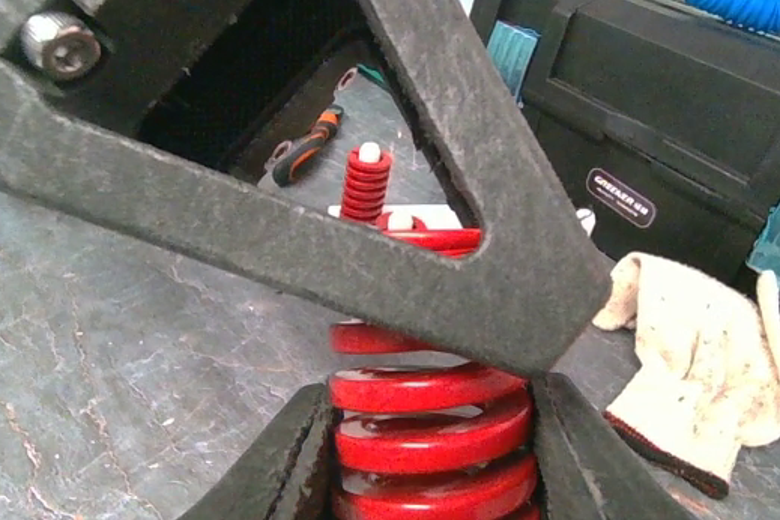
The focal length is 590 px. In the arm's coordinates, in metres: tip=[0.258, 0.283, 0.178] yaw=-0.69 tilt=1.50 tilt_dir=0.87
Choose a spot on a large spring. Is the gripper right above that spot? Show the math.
Large spring: at (427, 429)
Going straight down, the gripper lands at: (420, 409)
Offset right in the image ≈ -0.002 m
Offset up in the image ≈ -0.012 m
Image right, in the arm's axes = (cos(yaw), sin(yaw)) = (cos(-0.69), sin(-0.69)) = (0.771, -0.637)
Image up, in the arm's axes = (-sin(yaw), cos(yaw)) = (0.637, 0.771)
Move = offset right · image right + offset up · image up = -0.002 · (0.771, -0.637) + (-0.012) · (0.637, 0.771) = (-0.009, -0.008) m
New position = tip + move = (0.258, 0.283) + (-0.009, -0.008) = (0.249, 0.275) m
Length of the move = √((-0.009)² + (-0.008)²) = 0.012 m
Lined up (within 0.02 m)? 0.012 < 0.02, so yes
